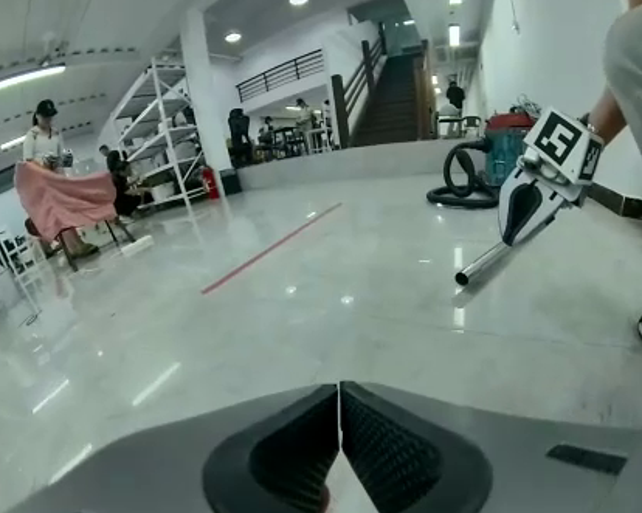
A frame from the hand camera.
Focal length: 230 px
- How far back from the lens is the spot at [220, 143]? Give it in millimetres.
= 2936
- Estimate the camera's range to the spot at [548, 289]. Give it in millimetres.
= 356
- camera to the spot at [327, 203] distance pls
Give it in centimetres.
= 134
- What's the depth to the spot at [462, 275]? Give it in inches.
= 16
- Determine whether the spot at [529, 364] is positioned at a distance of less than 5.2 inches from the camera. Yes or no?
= No
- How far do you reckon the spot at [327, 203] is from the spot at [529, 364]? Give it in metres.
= 1.23
